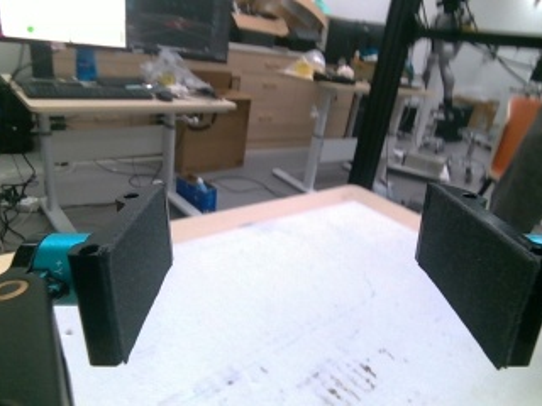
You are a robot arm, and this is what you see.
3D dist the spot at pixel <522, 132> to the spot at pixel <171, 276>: 2.13 m
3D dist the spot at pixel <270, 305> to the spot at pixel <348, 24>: 3.26 m
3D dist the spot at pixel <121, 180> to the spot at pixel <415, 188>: 2.12 m
